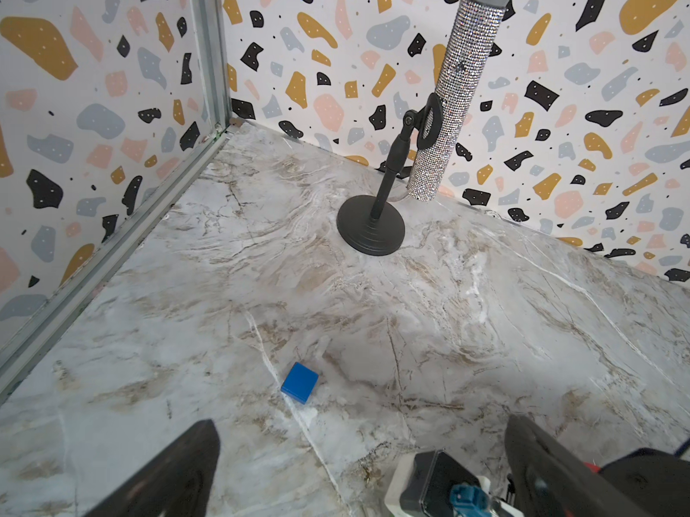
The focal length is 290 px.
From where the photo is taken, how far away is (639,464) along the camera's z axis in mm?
114

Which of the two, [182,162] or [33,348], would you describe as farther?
[182,162]

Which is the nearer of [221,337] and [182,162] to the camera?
[221,337]

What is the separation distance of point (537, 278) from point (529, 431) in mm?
520

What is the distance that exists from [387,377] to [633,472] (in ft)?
0.82

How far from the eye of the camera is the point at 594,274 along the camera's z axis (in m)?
0.55

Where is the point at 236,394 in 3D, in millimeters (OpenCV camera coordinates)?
(-111, 133, 306)

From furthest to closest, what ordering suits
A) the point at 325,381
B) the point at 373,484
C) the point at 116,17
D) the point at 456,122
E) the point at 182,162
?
the point at 182,162 > the point at 116,17 > the point at 325,381 > the point at 456,122 > the point at 373,484

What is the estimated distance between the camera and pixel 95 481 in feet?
0.82

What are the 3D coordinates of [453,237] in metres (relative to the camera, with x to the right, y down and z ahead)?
(0.199, -0.035, 0.517)

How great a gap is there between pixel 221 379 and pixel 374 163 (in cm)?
46.2

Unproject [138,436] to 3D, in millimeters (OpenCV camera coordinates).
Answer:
(-186, 152, 272)

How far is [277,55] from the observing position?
509 millimetres

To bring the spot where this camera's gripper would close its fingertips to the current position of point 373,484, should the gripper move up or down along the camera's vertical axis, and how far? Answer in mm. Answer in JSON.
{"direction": "down", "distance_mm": 157}

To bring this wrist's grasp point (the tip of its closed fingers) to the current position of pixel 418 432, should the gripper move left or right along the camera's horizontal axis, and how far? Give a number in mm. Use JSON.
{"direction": "right", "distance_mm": 79}

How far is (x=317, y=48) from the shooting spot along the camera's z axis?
48.8cm

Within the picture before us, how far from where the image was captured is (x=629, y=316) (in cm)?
49.9

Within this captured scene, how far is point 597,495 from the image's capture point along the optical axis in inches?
2.20

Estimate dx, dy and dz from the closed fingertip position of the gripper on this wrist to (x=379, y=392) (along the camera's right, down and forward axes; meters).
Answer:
(0.036, 0.093, 0.243)

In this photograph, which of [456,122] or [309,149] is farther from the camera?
[309,149]

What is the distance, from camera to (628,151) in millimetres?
474

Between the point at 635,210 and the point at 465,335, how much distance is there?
0.46m

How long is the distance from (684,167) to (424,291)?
503 millimetres

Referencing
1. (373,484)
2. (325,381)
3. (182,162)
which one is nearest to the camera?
(373,484)

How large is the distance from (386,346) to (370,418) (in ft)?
0.28

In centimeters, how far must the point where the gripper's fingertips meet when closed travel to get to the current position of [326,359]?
26.1

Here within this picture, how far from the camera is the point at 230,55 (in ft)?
1.73
